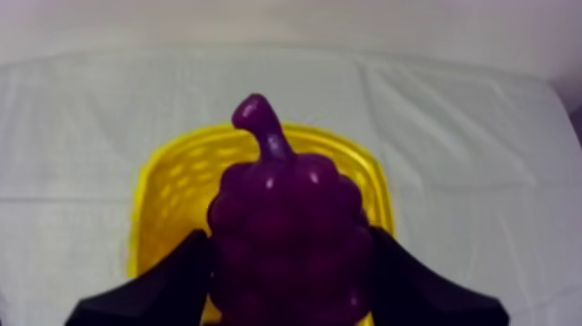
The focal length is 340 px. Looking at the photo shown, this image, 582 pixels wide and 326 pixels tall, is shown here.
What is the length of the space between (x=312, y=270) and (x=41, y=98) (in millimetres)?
403

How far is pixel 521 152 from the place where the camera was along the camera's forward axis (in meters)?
0.431

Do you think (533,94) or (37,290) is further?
(533,94)

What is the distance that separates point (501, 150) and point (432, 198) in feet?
0.521

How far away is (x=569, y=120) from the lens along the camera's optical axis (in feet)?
1.655

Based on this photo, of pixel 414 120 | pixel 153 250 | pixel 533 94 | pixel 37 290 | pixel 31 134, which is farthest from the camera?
pixel 533 94

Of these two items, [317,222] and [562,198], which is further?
[562,198]

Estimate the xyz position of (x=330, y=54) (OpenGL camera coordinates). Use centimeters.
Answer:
(3.9, 14.3, -42.3)

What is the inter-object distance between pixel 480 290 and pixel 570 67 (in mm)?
515

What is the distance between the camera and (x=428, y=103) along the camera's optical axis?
423mm

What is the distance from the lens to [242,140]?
0.813ft

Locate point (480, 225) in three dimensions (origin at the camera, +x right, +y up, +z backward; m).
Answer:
(0.219, -0.076, -0.364)

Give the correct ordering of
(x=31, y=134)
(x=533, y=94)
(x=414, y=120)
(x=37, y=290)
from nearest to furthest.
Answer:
(x=37, y=290) → (x=31, y=134) → (x=414, y=120) → (x=533, y=94)

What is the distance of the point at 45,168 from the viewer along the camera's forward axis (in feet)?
0.943

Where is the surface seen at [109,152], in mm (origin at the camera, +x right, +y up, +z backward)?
(-200, 12, -312)

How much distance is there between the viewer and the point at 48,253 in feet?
0.840

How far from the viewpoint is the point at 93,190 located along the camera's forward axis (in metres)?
0.293

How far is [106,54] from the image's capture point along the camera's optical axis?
0.359 m

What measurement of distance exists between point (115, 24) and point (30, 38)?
0.132m

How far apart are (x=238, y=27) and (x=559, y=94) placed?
66.4 cm

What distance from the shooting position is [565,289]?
1.156ft

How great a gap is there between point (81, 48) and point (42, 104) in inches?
3.61
